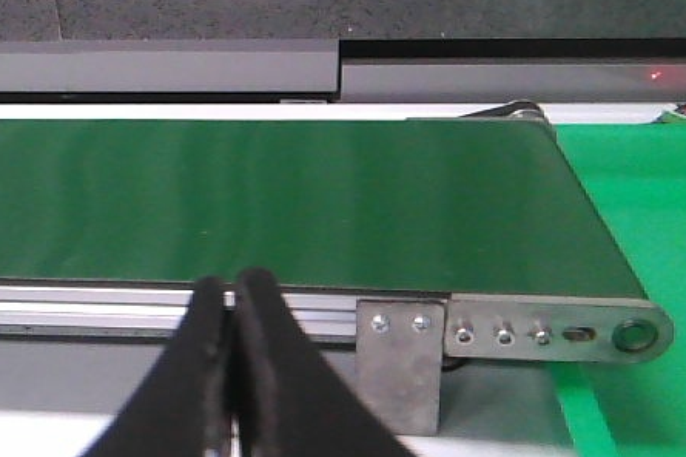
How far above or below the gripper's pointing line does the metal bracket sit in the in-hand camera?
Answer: Down: 11.9cm
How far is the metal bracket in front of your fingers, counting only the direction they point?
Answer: 14.7cm
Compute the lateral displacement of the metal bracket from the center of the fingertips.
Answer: Right: 6.6cm
